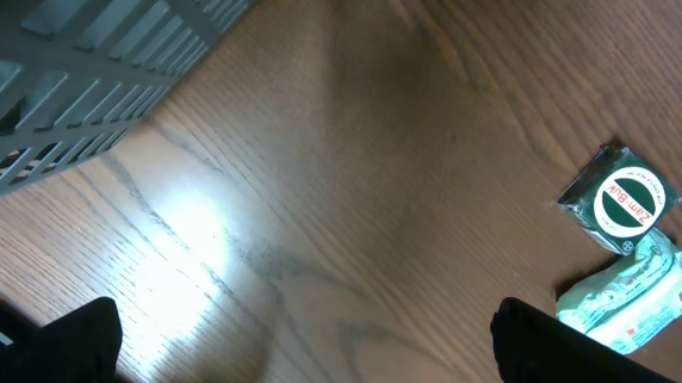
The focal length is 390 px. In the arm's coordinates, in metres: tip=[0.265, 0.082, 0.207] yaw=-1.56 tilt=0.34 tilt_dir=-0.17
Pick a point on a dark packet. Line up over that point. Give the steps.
Dark packet: at (617, 199)
Where the gripper would land: (284, 195)
Offset right in the picture ≈ 0.256 m
Offset up in the picture ≈ 0.002 m
Picture right, in the arm's axes = (cos(yaw), sin(yaw)) = (cos(-1.56), sin(-1.56)) = (0.011, -1.000)
Picture up, in the arm's axes = (-sin(yaw), cos(yaw)) = (1.000, 0.011)
Move = offset right × picture right + offset up × picture up = 0.256 × (0.011, -1.000) + 0.002 × (1.000, 0.011) = (0.005, -0.256) m
Target = tip + move = (0.265, 0.082) + (0.005, -0.256) = (0.270, -0.174) m
Length of the move = √(0.005² + (-0.256)²) = 0.256 m
Lined up before moving (within 0.02 m)? 0.256 ≥ 0.02, so no
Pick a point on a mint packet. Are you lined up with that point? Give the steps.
Mint packet: at (622, 297)
Where the gripper would land: (284, 195)
Offset right in the picture ≈ 0.267 m
Offset up in the picture ≈ -0.075 m
Picture right, in the arm's axes = (cos(yaw), sin(yaw)) = (cos(-1.56), sin(-1.56)) = (0.011, -1.000)
Picture up, in the arm's axes = (-sin(yaw), cos(yaw)) = (1.000, 0.011)
Move = offset right × picture right + offset up × picture up = 0.267 × (0.011, -1.000) + (-0.075) × (1.000, 0.011) = (-0.072, -0.268) m
Target = tip + move = (0.265, 0.082) + (-0.072, -0.268) = (0.193, -0.186) m
Length of the move = √((-0.072)² + (-0.268)²) = 0.278 m
Lined up (within 0.02 m)? 0.278 ≥ 0.02, so no
